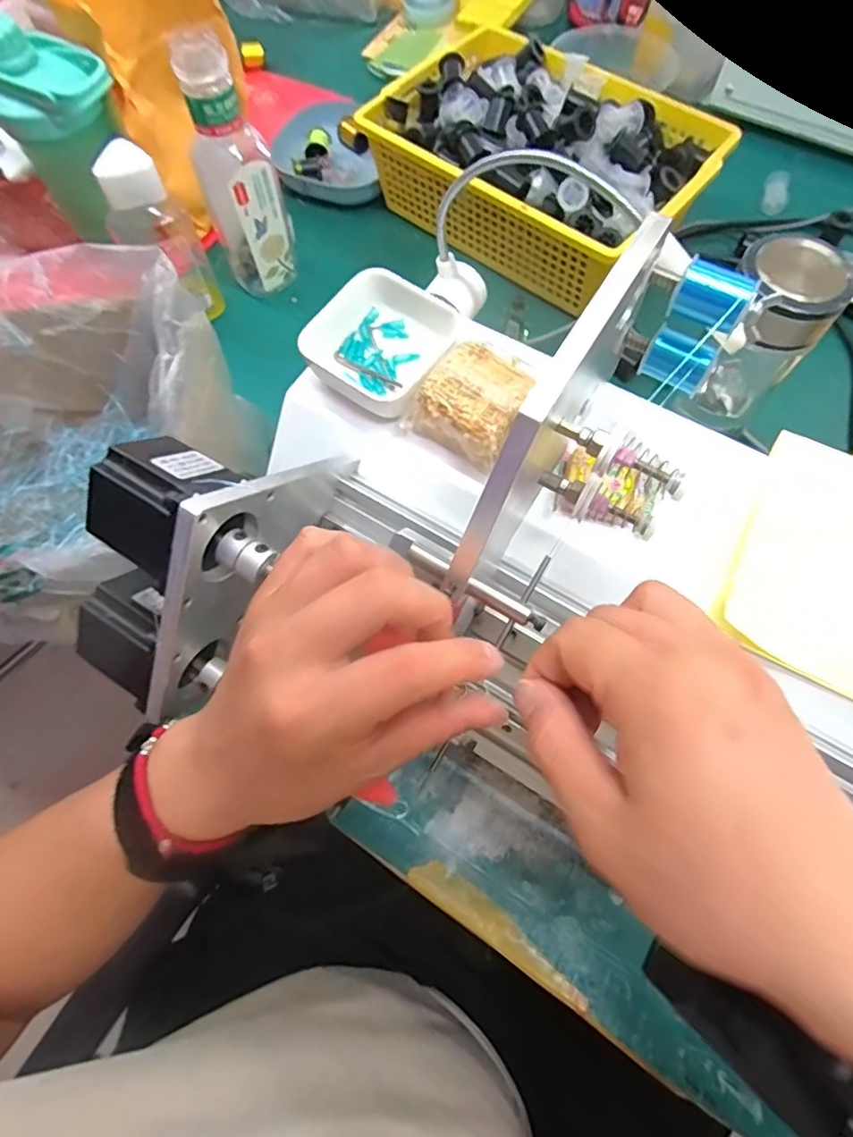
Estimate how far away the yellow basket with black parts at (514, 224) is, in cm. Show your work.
Endpoints: (407, 73), (674, 229)
Actual size ≈ 30.1 cm
Apparent size = √((674 - 407)² + (229 - 73)²) = 309 px
Focal length ≈ 580 px
Distance from the camera = focal length · actual size / apparent size = 580 · 30.1 / 309 = 56.5 cm
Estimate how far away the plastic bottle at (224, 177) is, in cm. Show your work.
Endpoints: (187, 29), (276, 292)
Actual size ≈ 24.1 cm
Apparent size = √((276 - 187)² + (292 - 29)²) = 278 px
Distance from the camera = focal length · actual size / apparent size = 580 · 24.1 / 278 = 50.3 cm
